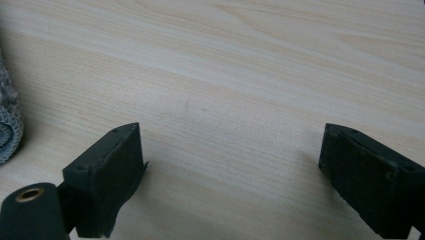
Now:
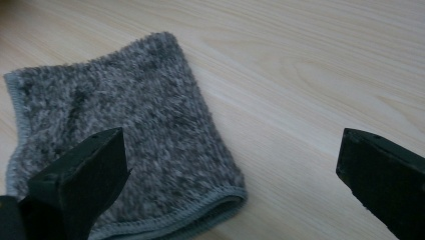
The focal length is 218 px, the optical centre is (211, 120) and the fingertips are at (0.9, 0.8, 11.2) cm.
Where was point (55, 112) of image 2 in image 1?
out of view
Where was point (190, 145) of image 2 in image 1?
out of view
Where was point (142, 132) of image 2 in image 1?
out of view
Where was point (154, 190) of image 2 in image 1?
out of view
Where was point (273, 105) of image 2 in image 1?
[97, 32]
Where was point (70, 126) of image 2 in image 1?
out of view
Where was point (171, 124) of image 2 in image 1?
out of view
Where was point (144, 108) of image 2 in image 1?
out of view
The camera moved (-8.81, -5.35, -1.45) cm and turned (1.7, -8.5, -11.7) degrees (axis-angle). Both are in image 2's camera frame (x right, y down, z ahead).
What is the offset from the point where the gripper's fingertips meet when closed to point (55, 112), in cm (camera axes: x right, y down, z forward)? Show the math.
Match in image 1: out of view, so can't triangulate
Depth ~ 15.1 cm
Right of the camera = (x - centre x) * depth / focal length = (55 - 211) * 15.1 / 218 = -10.8 cm
Down from the camera = (y - centre y) * depth / focal length = (112 - 120) * 15.1 / 218 = -0.6 cm
Offset = (right, down, depth) - fingertips = (-10.8, -0.6, 15.1) - (0.9, 0.8, 11.2) = (-11.7, -1.4, 3.9) cm
Between the fingers? no
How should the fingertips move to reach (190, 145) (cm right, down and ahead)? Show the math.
Match in image 1: out of view, so can't triangulate
Depth ~ 14.4 cm
Right of the camera = (x - centre x) * depth / focal length = (190 - 211) * 14.4 / 218 = -1.4 cm
Down from the camera = (y - centre y) * depth / focal length = (145 - 120) * 14.4 / 218 = 1.7 cm
Offset = (right, down, depth) - fingertips = (-1.4, 1.7, 14.4) - (0.9, 0.8, 11.2) = (-2.3, 0.9, 3.2) cm
Between the fingers? no
